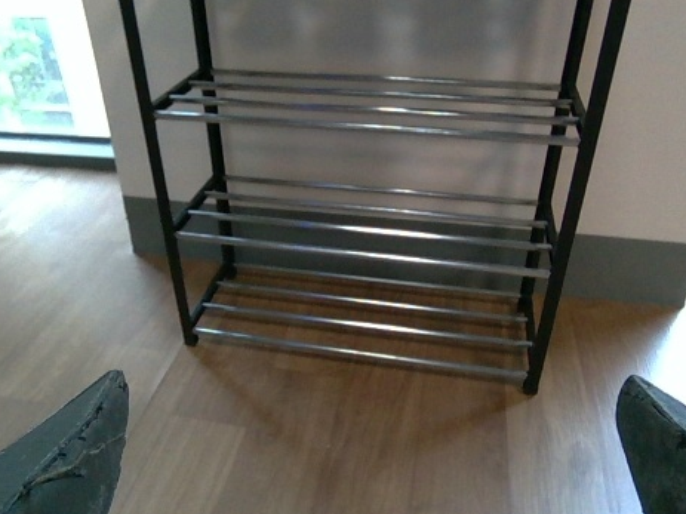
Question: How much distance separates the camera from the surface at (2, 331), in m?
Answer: 0.945 meters

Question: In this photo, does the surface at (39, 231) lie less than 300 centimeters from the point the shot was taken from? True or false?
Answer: true

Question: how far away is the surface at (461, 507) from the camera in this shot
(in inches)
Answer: 26.4 inches

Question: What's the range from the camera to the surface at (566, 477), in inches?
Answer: 27.8 inches

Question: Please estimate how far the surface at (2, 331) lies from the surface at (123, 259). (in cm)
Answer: 25.2 centimeters

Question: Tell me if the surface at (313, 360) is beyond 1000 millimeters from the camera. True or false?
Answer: false

